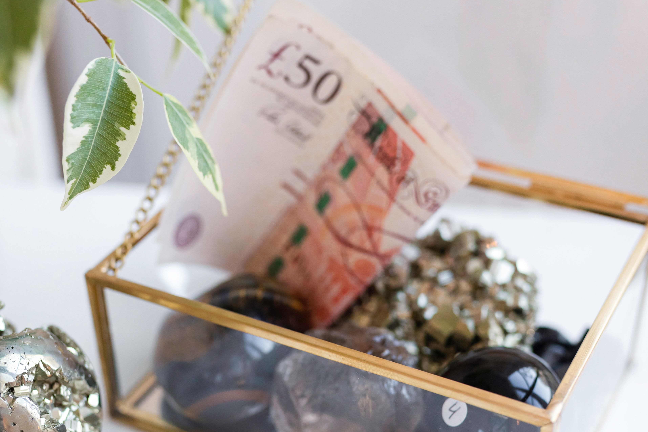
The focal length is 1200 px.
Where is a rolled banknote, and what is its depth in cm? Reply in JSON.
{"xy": [314, 166], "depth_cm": 35.5}
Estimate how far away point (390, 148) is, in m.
0.338
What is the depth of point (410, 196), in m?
0.340
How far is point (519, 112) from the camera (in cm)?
41.0
